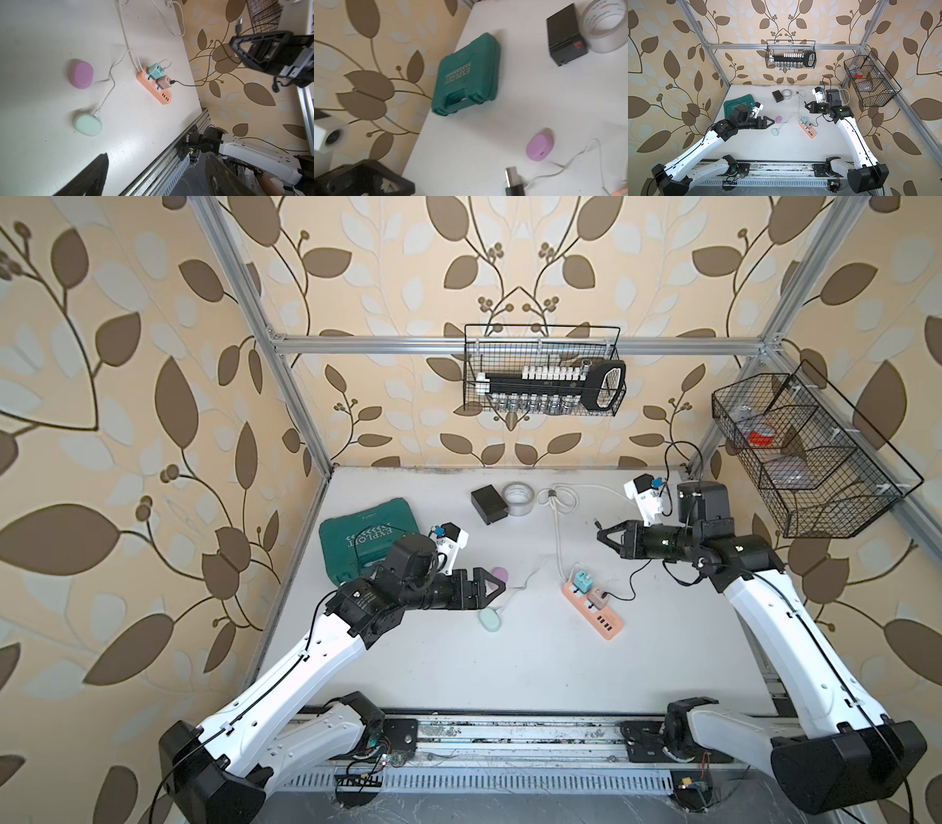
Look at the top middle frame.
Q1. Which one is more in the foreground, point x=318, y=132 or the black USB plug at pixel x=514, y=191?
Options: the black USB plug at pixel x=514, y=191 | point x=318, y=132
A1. the black USB plug at pixel x=514, y=191

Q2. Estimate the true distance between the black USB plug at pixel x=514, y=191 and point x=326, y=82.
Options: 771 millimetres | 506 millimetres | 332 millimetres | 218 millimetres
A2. 771 millimetres

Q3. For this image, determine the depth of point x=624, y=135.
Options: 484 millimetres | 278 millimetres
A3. 278 millimetres

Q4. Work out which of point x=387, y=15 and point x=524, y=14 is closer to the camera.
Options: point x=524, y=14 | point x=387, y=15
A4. point x=524, y=14

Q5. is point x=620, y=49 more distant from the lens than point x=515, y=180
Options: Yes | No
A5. Yes

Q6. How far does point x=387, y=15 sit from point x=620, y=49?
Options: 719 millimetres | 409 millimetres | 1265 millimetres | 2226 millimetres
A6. 719 millimetres

